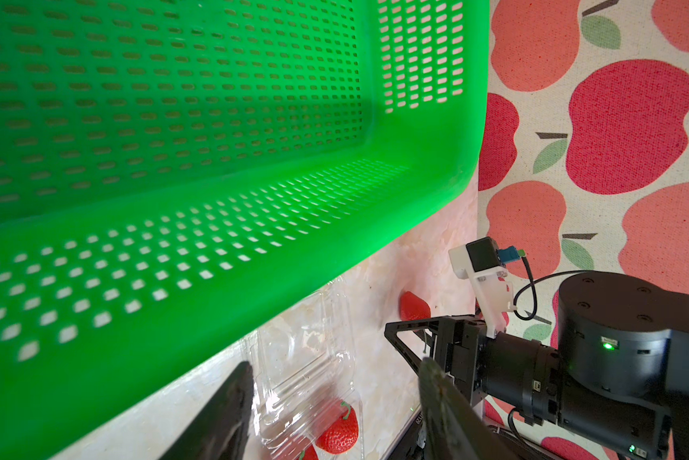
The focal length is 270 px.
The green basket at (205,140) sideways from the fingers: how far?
left: 7.6 centimetres

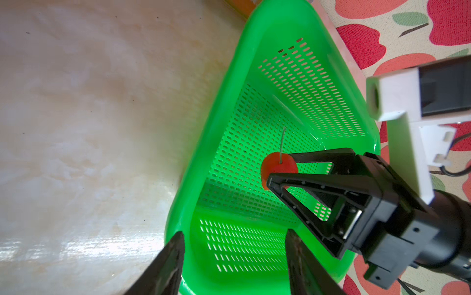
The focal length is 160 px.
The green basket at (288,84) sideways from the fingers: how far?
right: 8.1 centimetres

